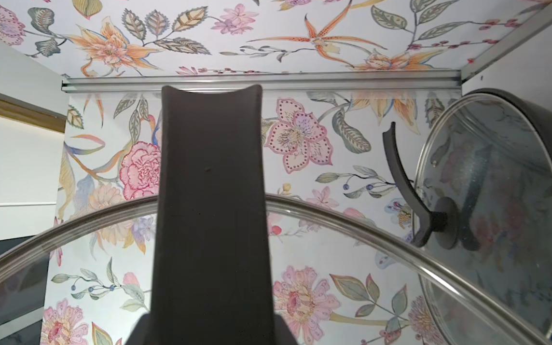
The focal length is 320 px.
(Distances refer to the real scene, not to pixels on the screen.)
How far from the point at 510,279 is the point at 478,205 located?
85mm

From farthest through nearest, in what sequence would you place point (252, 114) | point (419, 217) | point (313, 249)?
point (313, 249), point (419, 217), point (252, 114)

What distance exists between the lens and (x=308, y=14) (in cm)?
52.3

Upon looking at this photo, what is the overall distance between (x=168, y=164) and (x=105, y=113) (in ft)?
2.780

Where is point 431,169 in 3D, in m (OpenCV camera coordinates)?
(0.240, -0.008, 0.585)

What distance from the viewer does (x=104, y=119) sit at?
80.3 cm

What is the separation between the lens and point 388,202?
758 millimetres

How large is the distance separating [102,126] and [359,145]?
2.143 ft

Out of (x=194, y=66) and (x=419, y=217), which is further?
(x=194, y=66)

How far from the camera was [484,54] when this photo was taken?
2.093ft

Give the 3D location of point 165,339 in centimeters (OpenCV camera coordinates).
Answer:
(-2.6, 3.6, 7.3)

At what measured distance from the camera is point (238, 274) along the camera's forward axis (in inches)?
3.25

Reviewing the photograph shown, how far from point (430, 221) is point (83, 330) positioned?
808mm

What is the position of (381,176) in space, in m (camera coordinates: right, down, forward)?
(0.216, 0.005, 0.762)

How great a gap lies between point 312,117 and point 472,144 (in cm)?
34.0

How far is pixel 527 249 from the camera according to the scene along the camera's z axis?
0.383 meters

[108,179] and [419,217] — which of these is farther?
[108,179]

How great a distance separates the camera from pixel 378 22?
550 mm

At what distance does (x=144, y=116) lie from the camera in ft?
2.618

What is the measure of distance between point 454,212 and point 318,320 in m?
0.413

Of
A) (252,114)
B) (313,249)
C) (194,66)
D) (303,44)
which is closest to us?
(252,114)

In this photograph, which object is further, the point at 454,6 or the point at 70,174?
the point at 70,174

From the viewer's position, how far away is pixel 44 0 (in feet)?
1.487
